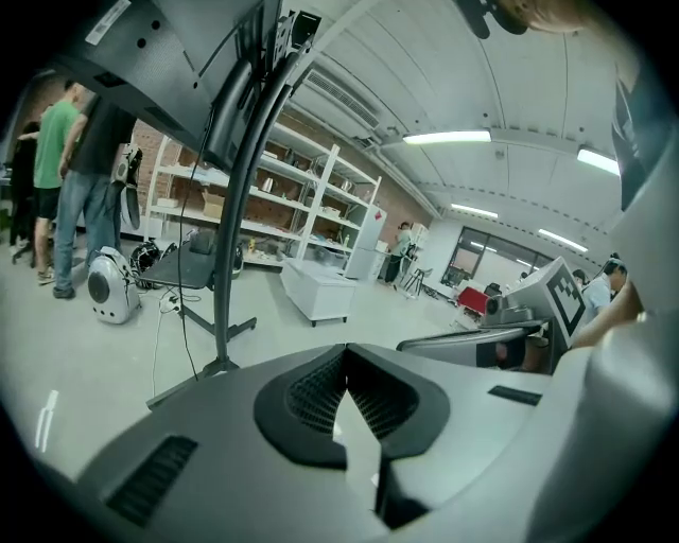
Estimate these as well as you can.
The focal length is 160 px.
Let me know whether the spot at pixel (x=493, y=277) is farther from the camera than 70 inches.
Yes.
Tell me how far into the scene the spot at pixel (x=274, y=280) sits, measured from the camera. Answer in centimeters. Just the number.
205.1
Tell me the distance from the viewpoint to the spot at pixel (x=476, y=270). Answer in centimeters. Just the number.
479.0
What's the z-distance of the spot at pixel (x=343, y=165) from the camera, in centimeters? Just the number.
229.6
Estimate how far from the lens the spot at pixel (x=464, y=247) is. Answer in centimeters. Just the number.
517.4
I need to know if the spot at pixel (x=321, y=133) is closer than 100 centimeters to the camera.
No.
